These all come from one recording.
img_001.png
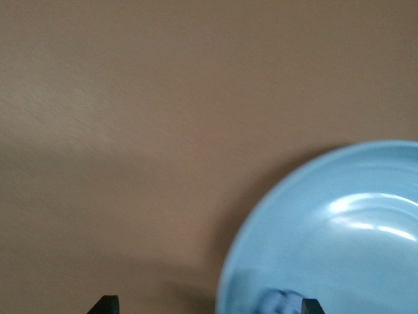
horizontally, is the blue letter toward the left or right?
Right
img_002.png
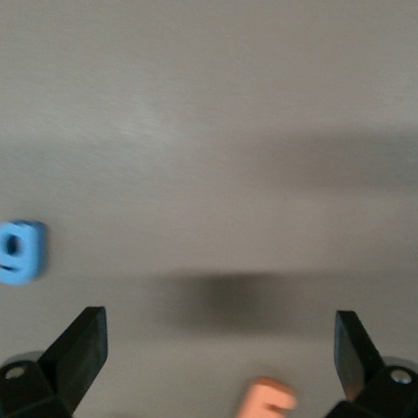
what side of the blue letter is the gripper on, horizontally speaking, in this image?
Right
